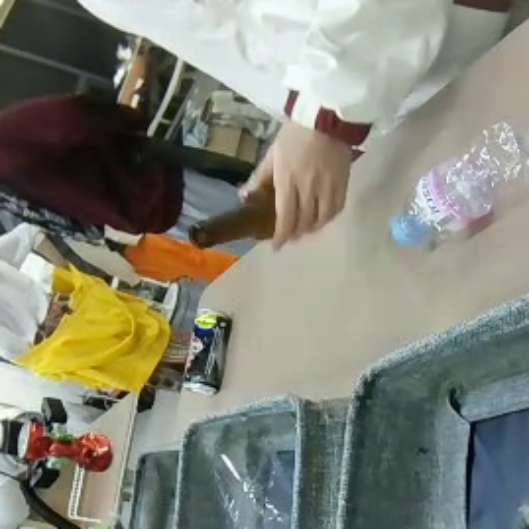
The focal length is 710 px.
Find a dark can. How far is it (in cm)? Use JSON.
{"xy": [213, 325], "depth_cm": 113.2}
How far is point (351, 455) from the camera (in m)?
0.505
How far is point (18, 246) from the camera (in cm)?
276.4
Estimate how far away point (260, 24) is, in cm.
74.0
